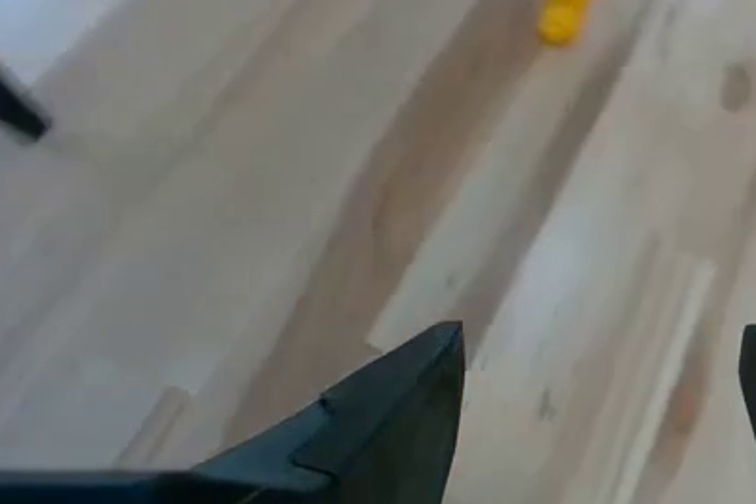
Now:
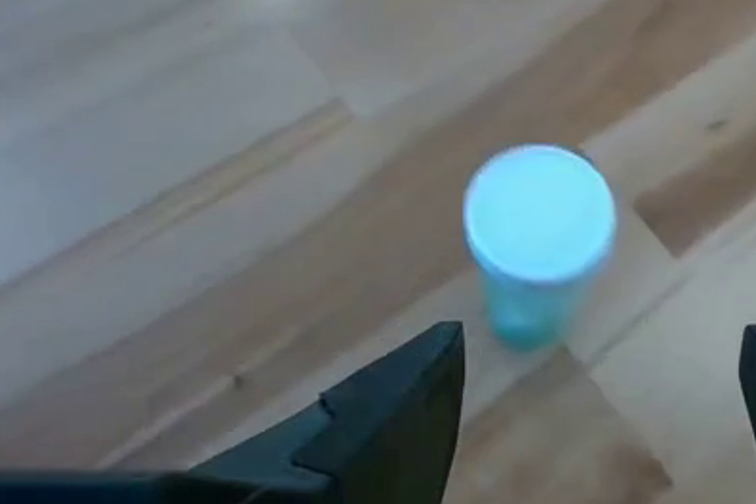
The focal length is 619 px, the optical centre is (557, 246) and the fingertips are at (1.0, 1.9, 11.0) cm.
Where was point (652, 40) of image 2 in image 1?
[387, 228]
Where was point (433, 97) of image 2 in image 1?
[245, 351]
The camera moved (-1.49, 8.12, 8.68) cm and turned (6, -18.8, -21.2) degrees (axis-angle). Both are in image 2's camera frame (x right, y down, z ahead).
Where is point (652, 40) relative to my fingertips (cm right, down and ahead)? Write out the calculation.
Same point in image 1: (387, 228)
Lens distortion: small
Without the rotation = (387, 228) rotated by (-6, 18.8, 21.2) degrees = (596, 270)
Parallax in y = 270 − 40 = 230 px
Pixels from centre = 270 − 246 = 24 px
Depth = (focal length × move down − pixels from centre × move ahead) / parallax = (619 × 8.12 − 24 × 8.68) / 230 = (5026.28 − 208.32) / 230 = 4817.96 / 230 = 20.9 cm
Right of the camera = (x − centre x) × depth / focal length = (652 − 557) × 20.9 / 619 = 3.2 cm
Down from the camera = (y − centre y) × depth / focal length = (40 − 246) × 20.9 / 619 = -7.0 cm
Offset = (right, down, depth) − fingertips = (3.2, -7.0, 20.9) − (1.0, 1.9, 11.0) = (2.2, -8.9, 9.9) cm
Would closing now pinch that exact spot? no
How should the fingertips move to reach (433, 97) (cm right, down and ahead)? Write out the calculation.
Same point in image 1: (245, 351)
Lens distortion: small
Without the rotation = (245, 351) rotated by (-6, 18.8, 21.2) degrees = (438, 328)
Parallax in y = 328 − 97 = 231 px
Pixels from centre = 328 − 246 = 82 px
Depth = (focal length × move down − pixels from centre × move ahead) / parallax = (619 × 8.12 − 82 × 8.68) / 231 = (5026.28 − 711.76) / 231 = 4314.52 / 231 = 18.7 cm
Right of the camera = (x − centre x) × depth / focal length = (433 − 557) × 18.7 / 619 = -3.7 cm
Down from the camera = (y − centre y) × depth / focal length = (97 − 246) × 18.7 / 619 = -4.5 cm
Offset = (right, down, depth) − fingertips = (-3.7, -4.5, 18.7) − (1.0, 1.9, 11.0) = (-4.7, -6.4, 7.7) cm
Would closing now pinch that exact spot? no
